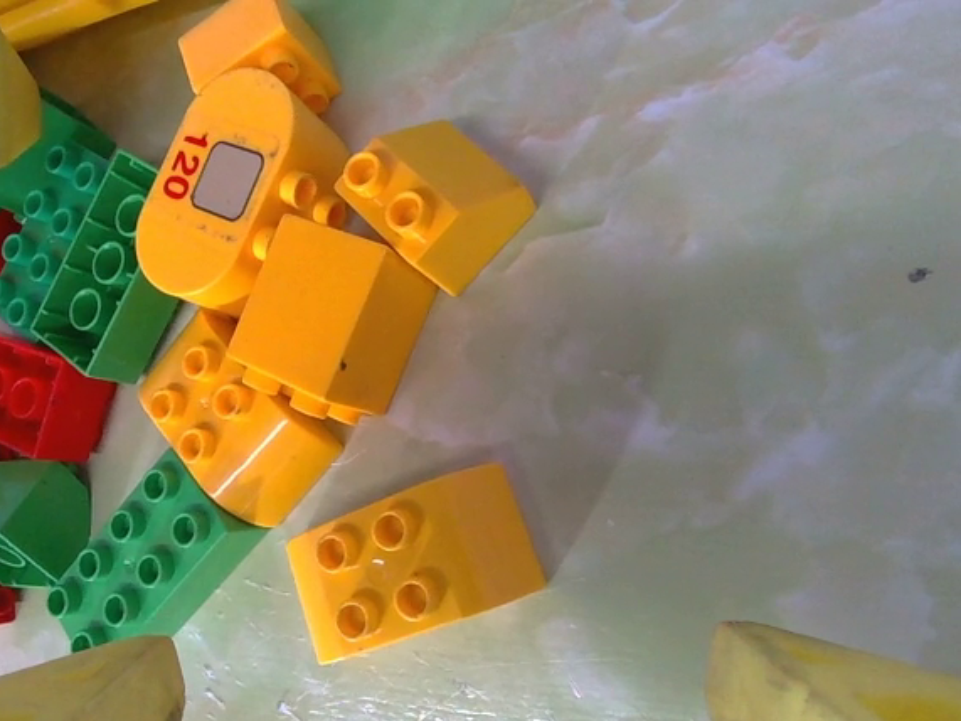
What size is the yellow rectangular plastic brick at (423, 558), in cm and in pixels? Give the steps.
Physical span: about 5.9 cm
Endpoints: (302, 601), (523, 523)
Span in pixels = sqrt((523 - 302)^2 + (601 - 523)^2) = 234 px
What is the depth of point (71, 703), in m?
0.070
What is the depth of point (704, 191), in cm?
15.3
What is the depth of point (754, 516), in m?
0.141
